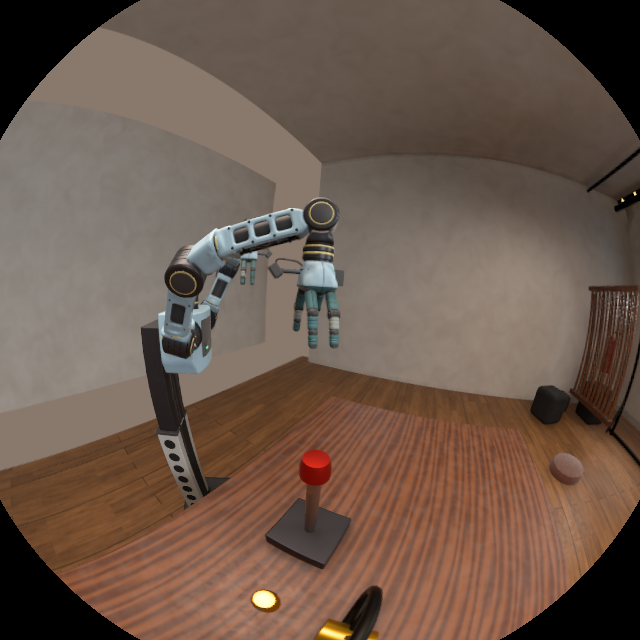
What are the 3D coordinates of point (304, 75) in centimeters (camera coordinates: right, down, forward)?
(-18.7, -295.0, 147.8)

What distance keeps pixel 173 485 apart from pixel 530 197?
599.0 cm

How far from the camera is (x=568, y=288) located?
2.01m

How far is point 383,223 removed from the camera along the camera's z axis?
11.483ft

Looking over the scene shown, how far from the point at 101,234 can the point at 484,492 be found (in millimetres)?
4484

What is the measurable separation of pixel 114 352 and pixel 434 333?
513.8 cm

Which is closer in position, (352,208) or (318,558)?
(318,558)

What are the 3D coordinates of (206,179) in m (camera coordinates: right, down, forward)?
(-2.195, -2.718, 3.285)

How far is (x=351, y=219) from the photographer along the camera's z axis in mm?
3753

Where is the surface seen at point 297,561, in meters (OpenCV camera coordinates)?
(-0.066, 0.708, 0.365)

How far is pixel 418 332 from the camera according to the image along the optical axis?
344.8 cm

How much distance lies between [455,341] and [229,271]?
3.49 meters

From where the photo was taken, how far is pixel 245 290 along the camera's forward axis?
190.87 inches

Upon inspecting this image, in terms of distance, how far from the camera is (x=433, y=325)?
130.65 inches

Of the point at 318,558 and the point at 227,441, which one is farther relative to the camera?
the point at 227,441

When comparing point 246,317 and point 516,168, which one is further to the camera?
point 246,317

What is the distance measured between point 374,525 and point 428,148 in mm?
4645

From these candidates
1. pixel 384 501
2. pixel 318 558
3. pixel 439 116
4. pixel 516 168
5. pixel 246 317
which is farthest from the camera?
pixel 246 317

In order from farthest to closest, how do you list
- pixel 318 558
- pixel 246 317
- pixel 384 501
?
1. pixel 246 317
2. pixel 384 501
3. pixel 318 558

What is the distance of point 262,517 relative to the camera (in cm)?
52.4

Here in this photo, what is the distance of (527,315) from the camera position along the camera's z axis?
2502 millimetres

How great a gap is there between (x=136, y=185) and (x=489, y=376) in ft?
21.46

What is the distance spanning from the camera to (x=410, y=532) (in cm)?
45.5
